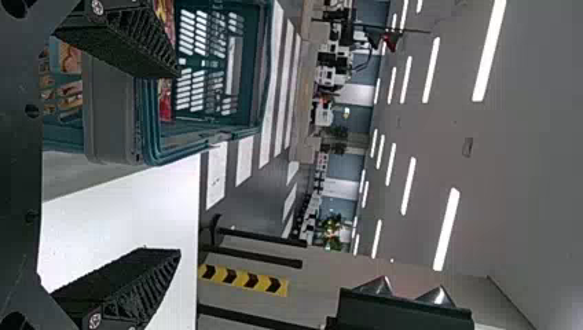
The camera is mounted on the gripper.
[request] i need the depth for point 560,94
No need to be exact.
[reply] The camera is 8 ft from point 560,94.
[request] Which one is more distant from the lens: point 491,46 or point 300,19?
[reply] Point 300,19, I'd say.
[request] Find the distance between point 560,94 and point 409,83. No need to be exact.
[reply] Roughly 19 ft.
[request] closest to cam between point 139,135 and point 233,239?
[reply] I'd say point 139,135.
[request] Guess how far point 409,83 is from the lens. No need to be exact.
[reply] I'd say 25 ft.
